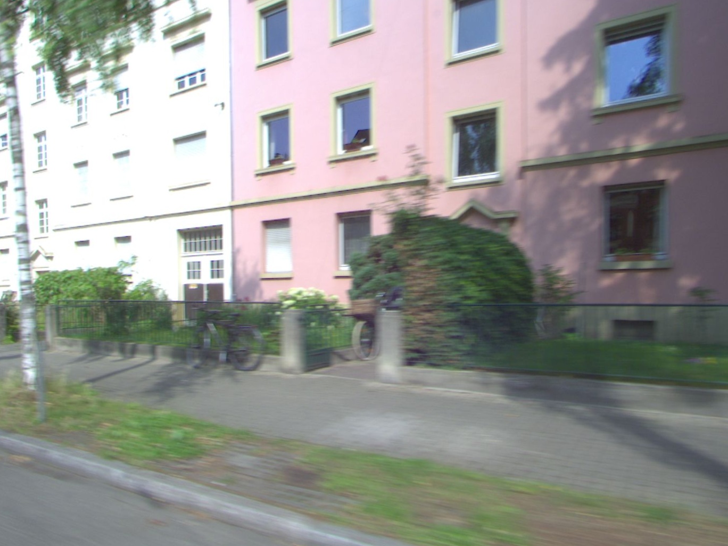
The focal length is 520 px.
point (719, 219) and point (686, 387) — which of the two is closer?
point (686, 387)

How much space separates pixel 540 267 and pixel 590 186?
197 centimetres

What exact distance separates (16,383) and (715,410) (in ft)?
27.8

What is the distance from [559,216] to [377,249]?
13.8ft

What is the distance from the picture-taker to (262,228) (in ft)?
54.5

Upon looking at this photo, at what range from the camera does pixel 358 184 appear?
48.5 feet

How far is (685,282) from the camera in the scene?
10.8 meters

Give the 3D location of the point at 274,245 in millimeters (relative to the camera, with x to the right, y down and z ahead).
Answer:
(-2854, -841, 16574)

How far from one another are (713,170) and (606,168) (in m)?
1.88

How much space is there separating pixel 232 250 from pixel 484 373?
12.1 metres

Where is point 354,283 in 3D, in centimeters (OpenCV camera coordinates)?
(-24, 26, 1256)

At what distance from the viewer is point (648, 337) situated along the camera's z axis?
1120 centimetres

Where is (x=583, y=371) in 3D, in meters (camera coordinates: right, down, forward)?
(2.67, 1.16, 6.49)

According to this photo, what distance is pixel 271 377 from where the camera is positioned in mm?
8347

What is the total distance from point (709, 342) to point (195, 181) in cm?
1563

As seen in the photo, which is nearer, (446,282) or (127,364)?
(446,282)

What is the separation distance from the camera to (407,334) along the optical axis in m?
7.39

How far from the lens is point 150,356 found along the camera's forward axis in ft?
33.3

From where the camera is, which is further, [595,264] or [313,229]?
[313,229]

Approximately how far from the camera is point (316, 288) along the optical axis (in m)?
15.4

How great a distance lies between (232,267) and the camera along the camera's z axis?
1725 cm

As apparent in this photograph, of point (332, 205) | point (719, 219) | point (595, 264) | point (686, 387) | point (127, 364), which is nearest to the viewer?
point (686, 387)

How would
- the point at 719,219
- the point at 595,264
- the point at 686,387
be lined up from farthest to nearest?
the point at 595,264, the point at 719,219, the point at 686,387
